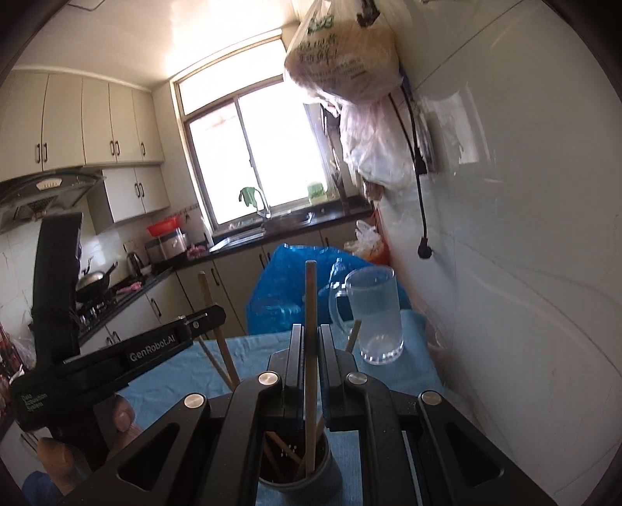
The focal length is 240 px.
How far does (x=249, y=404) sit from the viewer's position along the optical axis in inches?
2.52

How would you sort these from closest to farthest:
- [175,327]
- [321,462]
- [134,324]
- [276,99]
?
[175,327]
[321,462]
[134,324]
[276,99]

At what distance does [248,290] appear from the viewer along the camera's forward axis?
1.57 meters

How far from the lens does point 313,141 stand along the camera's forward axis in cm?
175.4

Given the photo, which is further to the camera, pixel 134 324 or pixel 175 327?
pixel 134 324

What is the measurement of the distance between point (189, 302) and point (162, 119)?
5.809 ft

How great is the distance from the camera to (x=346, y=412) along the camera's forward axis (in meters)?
0.07

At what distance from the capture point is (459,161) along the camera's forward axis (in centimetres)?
29.0

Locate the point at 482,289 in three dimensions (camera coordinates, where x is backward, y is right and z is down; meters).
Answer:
(-0.316, 0.290, 0.032)

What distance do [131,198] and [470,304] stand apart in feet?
6.92

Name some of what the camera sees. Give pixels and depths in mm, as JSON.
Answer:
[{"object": "holder", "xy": [334, 471], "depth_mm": 181}]

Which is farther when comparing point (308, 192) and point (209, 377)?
point (308, 192)

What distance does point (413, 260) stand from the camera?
73.3cm

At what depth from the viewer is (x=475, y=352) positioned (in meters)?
0.35

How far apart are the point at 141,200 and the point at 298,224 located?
1353 millimetres

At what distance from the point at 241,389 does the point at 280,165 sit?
2022mm

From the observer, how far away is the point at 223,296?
1.61 meters

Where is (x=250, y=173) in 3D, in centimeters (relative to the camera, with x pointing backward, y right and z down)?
(-191.3, -48.5, -83.3)
